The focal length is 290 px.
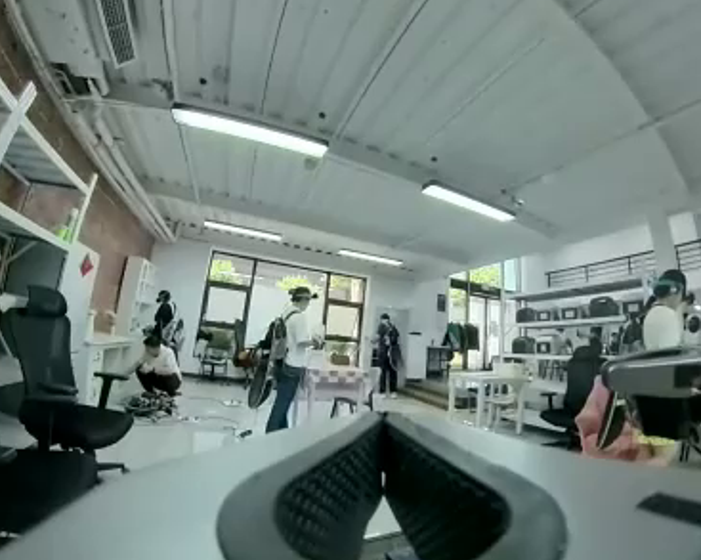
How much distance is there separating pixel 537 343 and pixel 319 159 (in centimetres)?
362.9

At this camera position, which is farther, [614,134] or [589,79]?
[614,134]

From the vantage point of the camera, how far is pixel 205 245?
5.460m

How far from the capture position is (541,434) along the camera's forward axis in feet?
9.025

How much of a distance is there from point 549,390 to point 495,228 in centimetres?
245.6

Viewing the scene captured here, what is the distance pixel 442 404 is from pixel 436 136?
167.16 inches

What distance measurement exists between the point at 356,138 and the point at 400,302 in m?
3.258

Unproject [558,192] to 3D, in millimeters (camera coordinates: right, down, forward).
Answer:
(2434, -1046, 2798)

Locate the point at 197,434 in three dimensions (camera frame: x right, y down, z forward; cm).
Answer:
(-154.7, 153.1, 256.3)

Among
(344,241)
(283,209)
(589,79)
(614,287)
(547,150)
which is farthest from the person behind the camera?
(344,241)

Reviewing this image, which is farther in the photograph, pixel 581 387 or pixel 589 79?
pixel 581 387

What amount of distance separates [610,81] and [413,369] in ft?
15.671

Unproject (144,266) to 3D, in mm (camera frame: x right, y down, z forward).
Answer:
(-3292, -198, 4169)

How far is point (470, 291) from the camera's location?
4732mm

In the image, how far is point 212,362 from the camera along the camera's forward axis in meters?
5.300

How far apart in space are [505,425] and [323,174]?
4066mm

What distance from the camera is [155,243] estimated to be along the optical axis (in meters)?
5.157

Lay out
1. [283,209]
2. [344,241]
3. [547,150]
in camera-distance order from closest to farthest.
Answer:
[547,150] < [283,209] < [344,241]

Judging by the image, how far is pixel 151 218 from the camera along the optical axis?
4.160m

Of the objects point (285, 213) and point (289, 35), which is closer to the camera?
point (289, 35)

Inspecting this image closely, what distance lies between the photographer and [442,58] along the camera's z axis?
1594mm

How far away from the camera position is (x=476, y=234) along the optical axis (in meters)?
4.304

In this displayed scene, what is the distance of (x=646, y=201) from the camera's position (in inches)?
95.52
